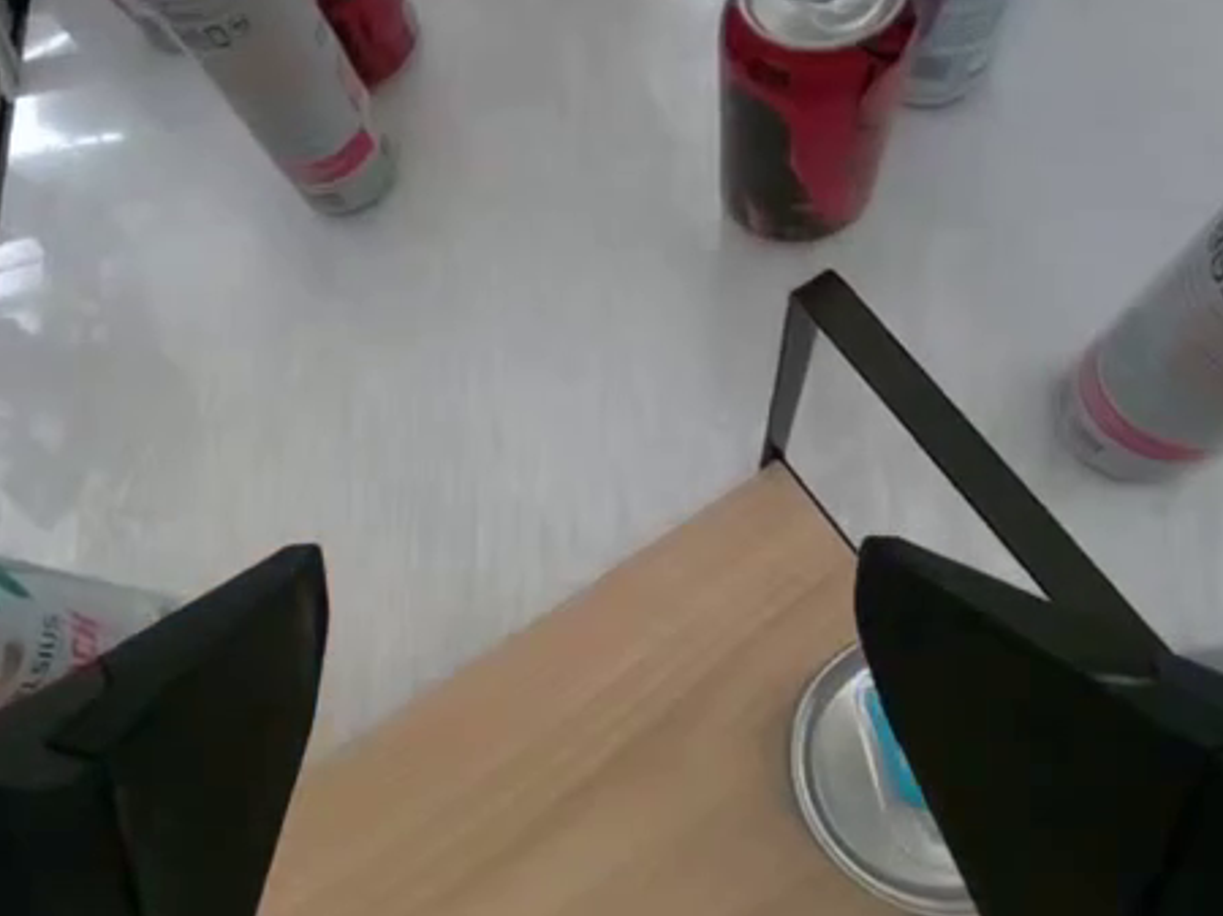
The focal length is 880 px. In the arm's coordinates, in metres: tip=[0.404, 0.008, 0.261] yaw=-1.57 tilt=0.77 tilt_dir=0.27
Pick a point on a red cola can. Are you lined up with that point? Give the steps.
Red cola can: pixel (819, 25)
Going straight down, the gripper lands at: (692, 728)
Error right in the picture: about 0.060 m
Error up in the picture: about 0.205 m
Picture right, in the arm's axes = (cos(yaw), sin(yaw)) = (cos(-1.57), sin(-1.57)) = (0.001, -1.000)
Picture up, in the arm's axes = (-sin(yaw), cos(yaw)) = (1.000, 0.001)
Move = error right * picture right + error up * picture up = 0.060 * (0.001, -1.000) + 0.205 * (1.000, 0.001) = (0.205, -0.060) m
Target = tip + move = (0.404, 0.008) + (0.205, -0.060) = (0.609, -0.052) m
Distance to move = sqrt(0.205^2 + (-0.060)^2) = 0.214 m
Lined up (within 0.02 m)? 0.214 >= 0.02, so no
